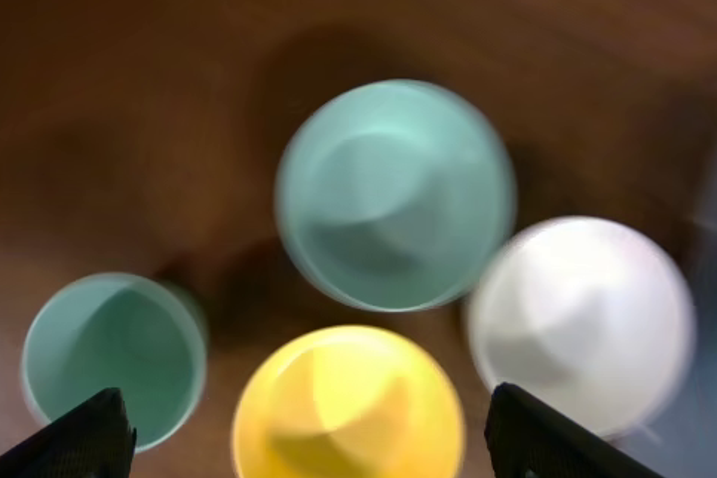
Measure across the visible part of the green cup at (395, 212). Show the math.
True size ≈ 12.3 cm
Edges: (395, 80), (395, 310)
Size in the image = 310 - 80 = 230 px
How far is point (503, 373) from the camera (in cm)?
30.1
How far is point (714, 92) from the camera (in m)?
0.309
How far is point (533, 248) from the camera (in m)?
0.301
